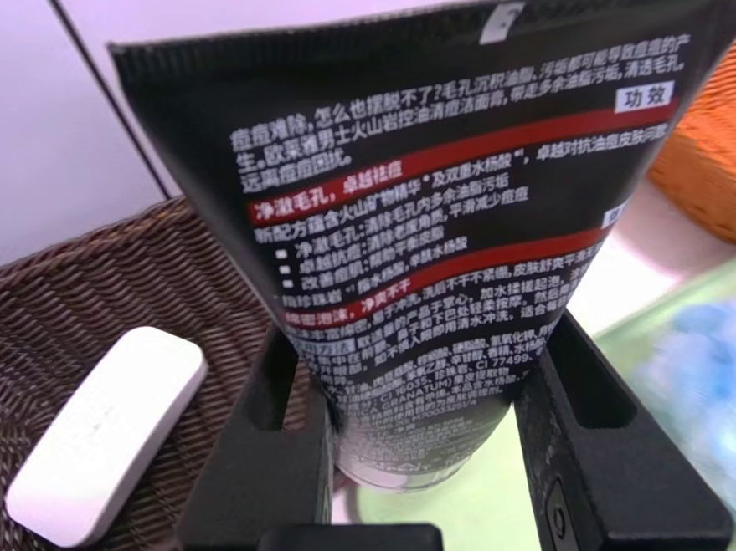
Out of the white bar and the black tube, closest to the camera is the black tube.
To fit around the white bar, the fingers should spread 63 mm.
